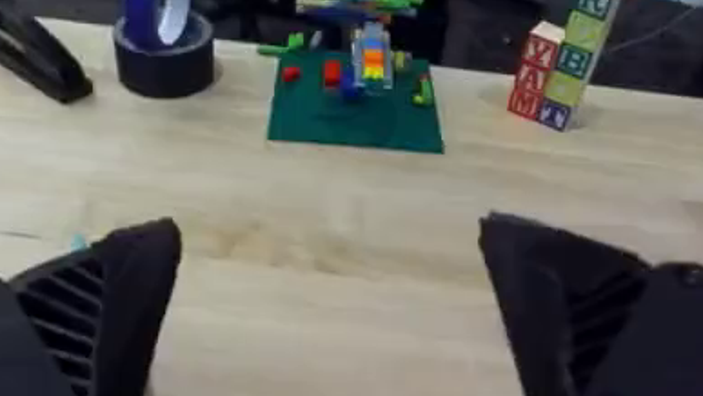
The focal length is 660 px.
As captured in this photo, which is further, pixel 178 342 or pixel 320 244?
pixel 320 244

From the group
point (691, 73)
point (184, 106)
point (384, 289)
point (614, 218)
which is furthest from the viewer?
point (691, 73)

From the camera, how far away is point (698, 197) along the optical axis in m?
0.602

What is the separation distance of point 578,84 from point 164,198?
0.383m

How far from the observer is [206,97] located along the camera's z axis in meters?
0.631

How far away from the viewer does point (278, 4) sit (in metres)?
2.397

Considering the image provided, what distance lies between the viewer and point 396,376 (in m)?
0.428

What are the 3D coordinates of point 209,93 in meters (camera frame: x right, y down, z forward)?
(-0.137, -0.101, 0.636)

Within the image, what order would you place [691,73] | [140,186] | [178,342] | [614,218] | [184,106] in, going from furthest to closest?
[691,73] → [184,106] → [614,218] → [140,186] → [178,342]

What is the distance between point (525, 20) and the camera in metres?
2.658

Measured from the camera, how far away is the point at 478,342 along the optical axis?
0.456 m

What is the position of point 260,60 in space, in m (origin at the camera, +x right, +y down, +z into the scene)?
(-0.096, -0.145, 0.692)

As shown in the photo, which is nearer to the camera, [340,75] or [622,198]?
[622,198]

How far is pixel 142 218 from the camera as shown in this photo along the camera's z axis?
505 millimetres

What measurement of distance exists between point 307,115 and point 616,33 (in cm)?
244.1

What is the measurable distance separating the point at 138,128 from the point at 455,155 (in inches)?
11.24

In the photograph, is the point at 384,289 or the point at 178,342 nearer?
the point at 178,342

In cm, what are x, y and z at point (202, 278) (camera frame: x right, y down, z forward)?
(-10.6, 5.7, 46.8)

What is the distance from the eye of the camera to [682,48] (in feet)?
8.813

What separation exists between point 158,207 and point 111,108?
0.144m

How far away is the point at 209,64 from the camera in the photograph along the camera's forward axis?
2.078ft

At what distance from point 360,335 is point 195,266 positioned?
0.129 meters

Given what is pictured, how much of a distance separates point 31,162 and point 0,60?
160 mm
